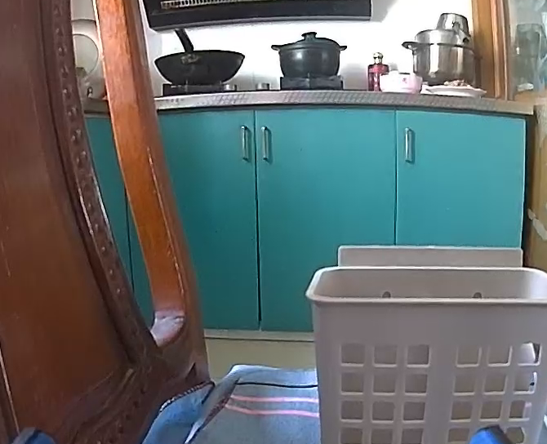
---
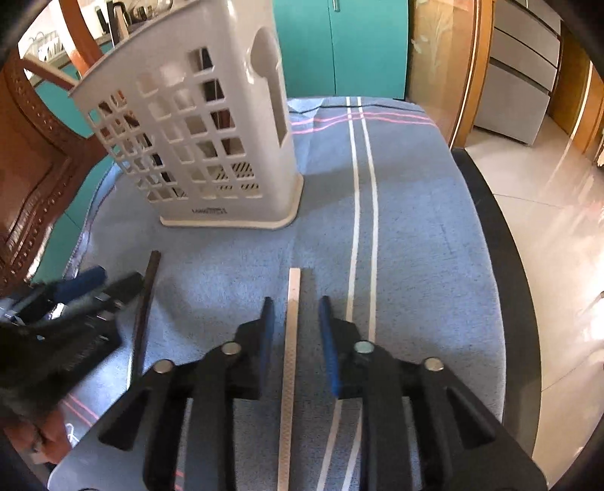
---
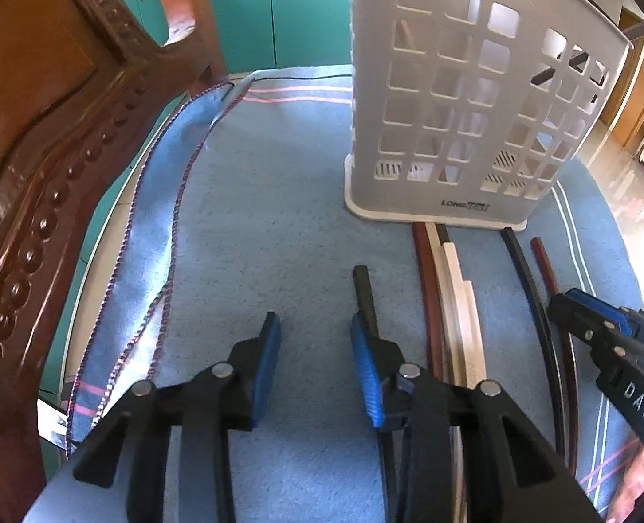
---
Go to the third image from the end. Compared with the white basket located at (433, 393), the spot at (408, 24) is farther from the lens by 62.8 inches.
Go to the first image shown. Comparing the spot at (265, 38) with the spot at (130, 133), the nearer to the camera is the spot at (130, 133).
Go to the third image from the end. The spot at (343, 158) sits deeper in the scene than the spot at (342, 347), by 47.2 inches.
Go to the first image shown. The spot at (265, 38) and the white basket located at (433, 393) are 71.4 inches apart.
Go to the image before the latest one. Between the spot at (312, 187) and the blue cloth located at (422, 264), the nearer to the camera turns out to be the blue cloth located at (422, 264).
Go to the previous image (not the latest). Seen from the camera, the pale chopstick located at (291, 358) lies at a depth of 4.8 inches.
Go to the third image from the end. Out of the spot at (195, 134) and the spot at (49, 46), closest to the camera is the spot at (49, 46).
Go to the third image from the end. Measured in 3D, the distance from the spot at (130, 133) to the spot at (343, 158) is 44.3 inches.
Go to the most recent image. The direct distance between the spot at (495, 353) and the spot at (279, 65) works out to 55.7 inches.
